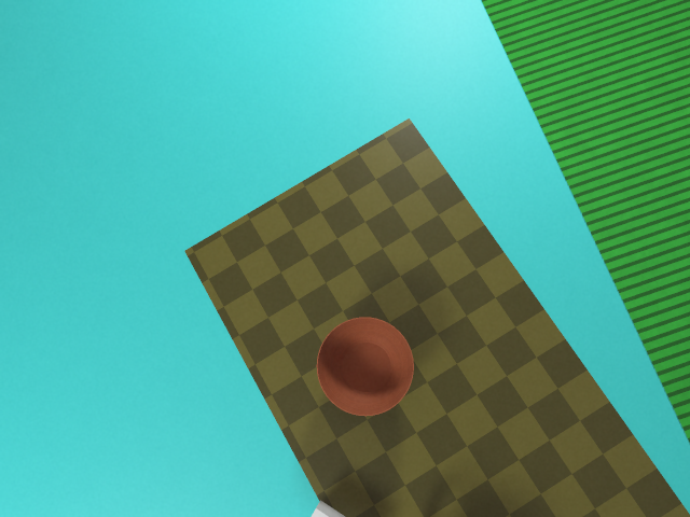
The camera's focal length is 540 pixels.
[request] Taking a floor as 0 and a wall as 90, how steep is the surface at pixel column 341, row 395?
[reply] Approximately 63 degrees
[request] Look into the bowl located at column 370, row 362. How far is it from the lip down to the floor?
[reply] Approximately 2 inches
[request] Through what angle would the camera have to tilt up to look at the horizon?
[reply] Approximately 76 degrees
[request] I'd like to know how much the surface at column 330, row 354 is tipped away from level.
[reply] Approximately 62 degrees
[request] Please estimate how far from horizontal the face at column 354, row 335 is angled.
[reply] Approximately 58 degrees
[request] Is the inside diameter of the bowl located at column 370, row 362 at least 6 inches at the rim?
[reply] No
